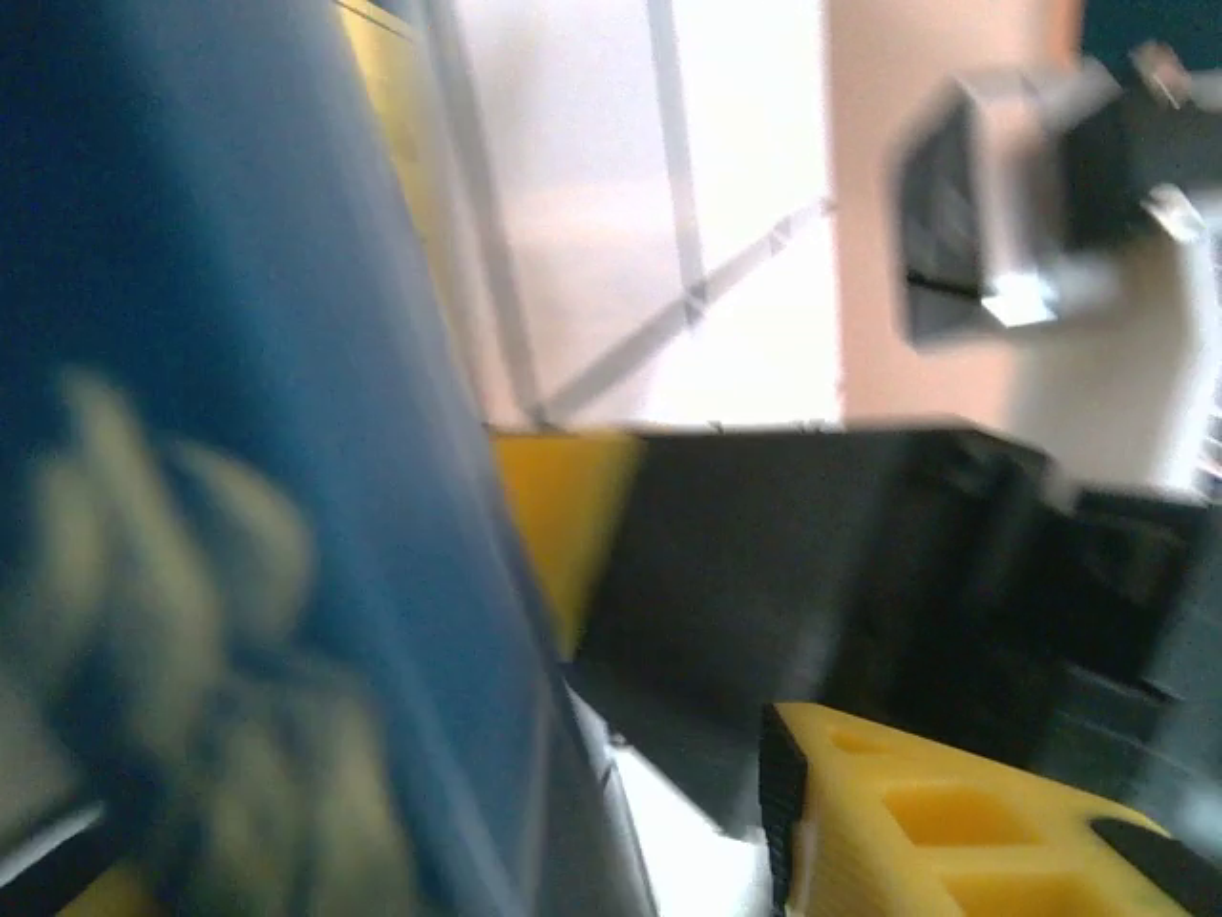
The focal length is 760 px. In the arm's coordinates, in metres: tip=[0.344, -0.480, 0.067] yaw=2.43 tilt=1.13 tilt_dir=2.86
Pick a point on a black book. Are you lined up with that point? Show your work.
Black book: pixel (764, 595)
Going straight down, the gripper lands at: (595, 732)
Offset right in the picture ≈ 0.011 m
Offset up in the picture ≈ 0.018 m
Picture right, in the arm's axes = (cos(yaw), sin(yaw)) = (cos(2.43), sin(2.43)) = (-0.757, 0.653)
Picture up, in the arm's axes = (-sin(yaw), cos(yaw)) = (-0.653, -0.757)
Move = offset right * picture right + offset up * picture up = 0.011 * (-0.757, 0.653) + 0.018 * (-0.653, -0.757) = (-0.020, -0.006) m
New position = tip + move = (0.344, -0.480) + (-0.020, -0.006) = (0.324, -0.486) m
Distance to move = sqrt((-0.020)^2 + (-0.006)^2) = 0.021 m
Lined up (within 0.02 m)? 0.021 >= 0.02, so no
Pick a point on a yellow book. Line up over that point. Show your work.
Yellow book: pixel (564, 518)
Going straight down, the gripper lands at: (595, 732)
Offset right in the picture ≈ 0.006 m (as if seen from straight overhead; perspective puts the point's pixel left of the landing spot)
Offset up in the picture ≈ 0.026 m
Picture right, in the arm's axes = (cos(yaw), sin(yaw)) = (cos(2.43), sin(2.43)) = (-0.757, 0.653)
Picture up, in the arm's axes = (-sin(yaw), cos(yaw)) = (-0.653, -0.757)
Move = offset right * picture right + offset up * picture up = 0.006 * (-0.757, 0.653) + 0.026 * (-0.653, -0.757) = (-0.022, -0.016) m
New position = tip + move = (0.344, -0.480) + (-0.022, -0.016) = (0.322, -0.496) m
Distance to move = sqrt((-0.022)^2 + (-0.016)^2) = 0.027 m
Already lined up (within 0.02 m)? 0.027 >= 0.02, so no
